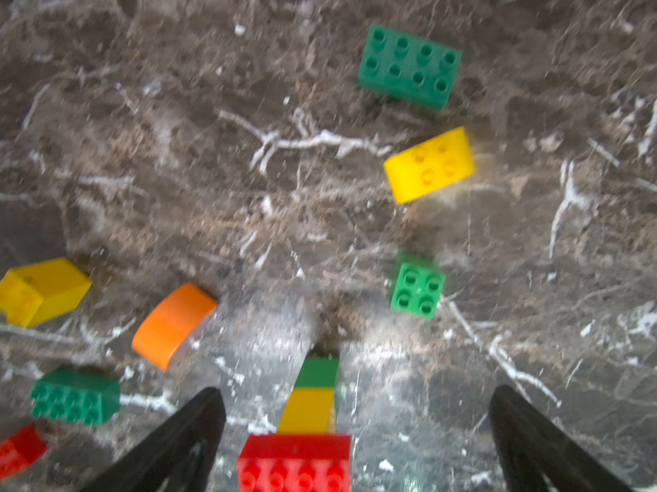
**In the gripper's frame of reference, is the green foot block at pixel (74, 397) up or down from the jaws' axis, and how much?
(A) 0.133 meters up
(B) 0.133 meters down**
B

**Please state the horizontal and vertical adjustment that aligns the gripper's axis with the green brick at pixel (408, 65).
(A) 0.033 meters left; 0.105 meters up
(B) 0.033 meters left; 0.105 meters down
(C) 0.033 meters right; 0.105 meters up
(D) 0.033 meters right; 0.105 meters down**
C

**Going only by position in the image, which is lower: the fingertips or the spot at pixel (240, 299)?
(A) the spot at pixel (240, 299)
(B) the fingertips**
B

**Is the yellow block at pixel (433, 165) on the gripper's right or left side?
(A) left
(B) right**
B

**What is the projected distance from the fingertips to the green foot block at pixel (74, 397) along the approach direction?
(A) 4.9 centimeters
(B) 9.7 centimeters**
B

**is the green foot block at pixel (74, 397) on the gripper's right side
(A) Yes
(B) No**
B

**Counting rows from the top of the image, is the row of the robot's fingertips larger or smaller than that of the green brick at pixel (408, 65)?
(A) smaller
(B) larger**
B

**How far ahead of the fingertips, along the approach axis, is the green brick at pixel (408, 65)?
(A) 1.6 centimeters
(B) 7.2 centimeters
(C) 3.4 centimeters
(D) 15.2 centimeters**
D

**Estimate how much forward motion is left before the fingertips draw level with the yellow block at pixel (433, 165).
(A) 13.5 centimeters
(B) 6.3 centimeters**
A

